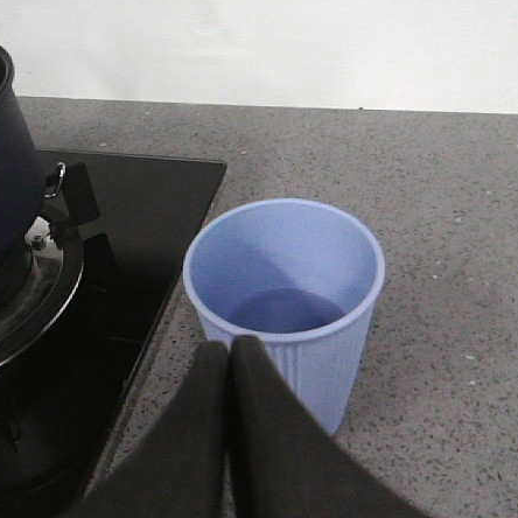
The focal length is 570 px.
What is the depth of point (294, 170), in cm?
46.1
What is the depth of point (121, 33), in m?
0.530
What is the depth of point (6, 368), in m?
0.330
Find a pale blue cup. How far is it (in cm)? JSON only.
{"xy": [286, 272], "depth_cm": 28.7}
